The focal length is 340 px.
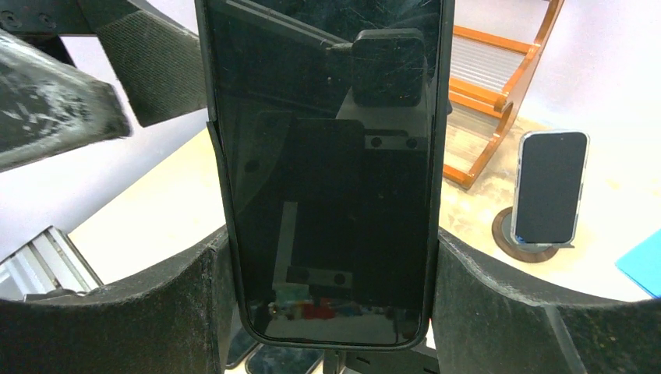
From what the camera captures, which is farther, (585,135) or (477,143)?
(477,143)

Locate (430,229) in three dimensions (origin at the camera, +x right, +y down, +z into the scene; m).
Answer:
(0.032, 0.012, 0.115)

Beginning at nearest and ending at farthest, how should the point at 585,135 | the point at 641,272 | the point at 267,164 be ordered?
the point at 267,164, the point at 585,135, the point at 641,272

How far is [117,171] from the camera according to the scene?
65.1 cm

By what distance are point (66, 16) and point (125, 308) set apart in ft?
0.559

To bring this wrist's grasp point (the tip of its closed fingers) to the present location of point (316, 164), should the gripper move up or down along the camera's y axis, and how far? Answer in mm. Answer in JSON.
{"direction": "up", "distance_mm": 24}

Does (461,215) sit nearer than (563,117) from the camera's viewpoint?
Yes

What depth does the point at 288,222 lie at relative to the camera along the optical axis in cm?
11.7

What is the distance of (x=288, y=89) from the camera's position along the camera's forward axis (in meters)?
0.103

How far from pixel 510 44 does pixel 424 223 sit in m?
0.524

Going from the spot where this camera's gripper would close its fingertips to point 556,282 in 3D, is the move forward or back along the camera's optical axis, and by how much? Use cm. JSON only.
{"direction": "forward", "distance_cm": 31.0}

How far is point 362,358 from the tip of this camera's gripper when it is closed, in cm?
8.5

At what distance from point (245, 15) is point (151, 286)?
0.248ft

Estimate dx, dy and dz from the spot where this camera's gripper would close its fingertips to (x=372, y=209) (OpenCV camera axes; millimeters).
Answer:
(13, -10, -36)

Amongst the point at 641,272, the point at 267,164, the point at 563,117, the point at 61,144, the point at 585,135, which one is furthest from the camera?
the point at 563,117

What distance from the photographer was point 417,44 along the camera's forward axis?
96mm

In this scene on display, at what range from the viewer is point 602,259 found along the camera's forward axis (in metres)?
0.469

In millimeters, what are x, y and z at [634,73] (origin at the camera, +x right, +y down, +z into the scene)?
(438, -175, 493)

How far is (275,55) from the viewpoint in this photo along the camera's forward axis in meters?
0.100

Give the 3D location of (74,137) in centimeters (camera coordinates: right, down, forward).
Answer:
(-6.7, -1.4, 8.6)

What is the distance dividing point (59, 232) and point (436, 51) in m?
0.748

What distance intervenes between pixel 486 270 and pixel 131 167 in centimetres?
73.5

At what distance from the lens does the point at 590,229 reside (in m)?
0.496

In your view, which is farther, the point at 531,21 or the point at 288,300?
the point at 531,21

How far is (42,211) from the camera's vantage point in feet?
1.935

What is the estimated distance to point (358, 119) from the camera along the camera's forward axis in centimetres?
10.4

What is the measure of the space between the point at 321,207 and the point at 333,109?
33 millimetres
